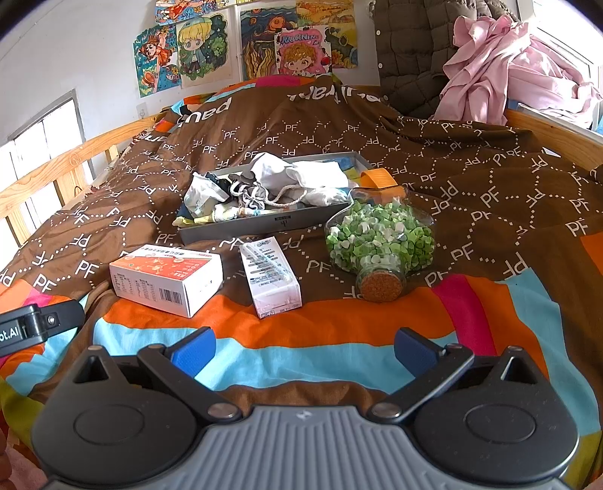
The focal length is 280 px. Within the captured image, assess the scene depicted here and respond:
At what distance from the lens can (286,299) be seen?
0.31m

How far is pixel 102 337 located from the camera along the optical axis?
22.8 cm

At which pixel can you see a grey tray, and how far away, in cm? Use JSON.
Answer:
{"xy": [241, 230], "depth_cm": 41.3}

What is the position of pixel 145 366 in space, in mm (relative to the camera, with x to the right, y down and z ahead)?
(-46, 31, 68)

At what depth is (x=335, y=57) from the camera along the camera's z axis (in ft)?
3.33

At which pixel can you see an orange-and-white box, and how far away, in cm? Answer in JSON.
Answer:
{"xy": [165, 279], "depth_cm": 26.7}

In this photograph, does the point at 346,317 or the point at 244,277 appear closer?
the point at 346,317

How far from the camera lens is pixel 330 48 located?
98.7 cm

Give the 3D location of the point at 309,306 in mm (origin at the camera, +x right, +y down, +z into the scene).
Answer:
(5, 51, 315)

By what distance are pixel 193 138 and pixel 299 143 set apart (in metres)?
0.32

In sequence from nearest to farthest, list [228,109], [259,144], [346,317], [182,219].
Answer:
[346,317] → [182,219] → [259,144] → [228,109]

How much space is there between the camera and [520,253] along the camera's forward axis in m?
0.25

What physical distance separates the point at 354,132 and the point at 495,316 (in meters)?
0.62

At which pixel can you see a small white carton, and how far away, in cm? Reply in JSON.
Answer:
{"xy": [271, 279], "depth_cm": 31.3}

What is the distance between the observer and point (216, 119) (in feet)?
2.43

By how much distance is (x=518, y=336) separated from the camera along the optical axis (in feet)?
0.58

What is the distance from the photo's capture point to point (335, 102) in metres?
0.72

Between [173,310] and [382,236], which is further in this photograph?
[382,236]

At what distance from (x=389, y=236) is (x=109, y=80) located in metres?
1.64

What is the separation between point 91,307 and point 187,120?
0.73m
